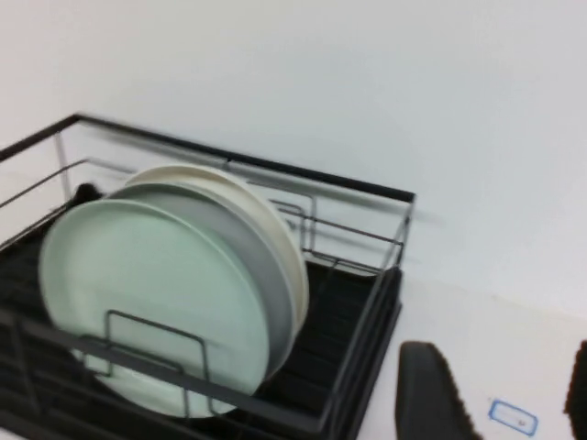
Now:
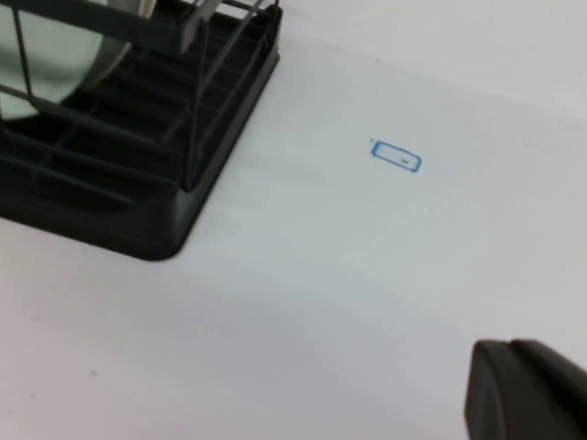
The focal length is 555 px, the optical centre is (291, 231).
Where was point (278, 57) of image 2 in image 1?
[400, 305]
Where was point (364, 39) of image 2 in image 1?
[479, 283]
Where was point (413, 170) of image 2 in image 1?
[529, 433]
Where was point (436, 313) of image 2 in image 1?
out of view
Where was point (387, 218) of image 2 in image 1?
out of view
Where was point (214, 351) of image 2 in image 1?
out of view
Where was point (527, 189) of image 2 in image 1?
out of view
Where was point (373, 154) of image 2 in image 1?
[491, 416]
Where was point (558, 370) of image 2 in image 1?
on the gripper
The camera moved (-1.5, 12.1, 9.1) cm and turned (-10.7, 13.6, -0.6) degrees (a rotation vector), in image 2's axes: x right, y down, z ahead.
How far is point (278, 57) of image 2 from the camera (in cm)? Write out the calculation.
Same point in image 1: (400, 305)
Lens distortion: small
Without the rotation = (400, 305) rotated by (10.7, -13.6, 0.6) degrees = (266, 200)
Parallax in y = 200 - 57 = 143 px
Pixels from centre = 200 - 231 = -31 px
Depth = (focal length * move down - pixels from centre * move ahead) / parallax = (555 * 12.1 - (-31) * 9.1) / 143 = (6715.5 - (-282.1)) / 143 = 6997.6 / 143 = 48.9 cm
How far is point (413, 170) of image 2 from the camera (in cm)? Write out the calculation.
Same point in image 1: (529, 433)
Lens distortion: small
Without the rotation = (529, 433) rotated by (10.7, -13.6, 0.6) degrees = (376, 314)
Parallax in y = 314 - 170 = 144 px
Pixels from centre = 314 - 231 = 83 px
Depth = (focal length * move down - pixels from centre * move ahead) / parallax = (555 * 12.1 - 83 * 9.1) / 144 = (6715.5 - 755.3) / 144 = 5960.2 / 144 = 41.4 cm
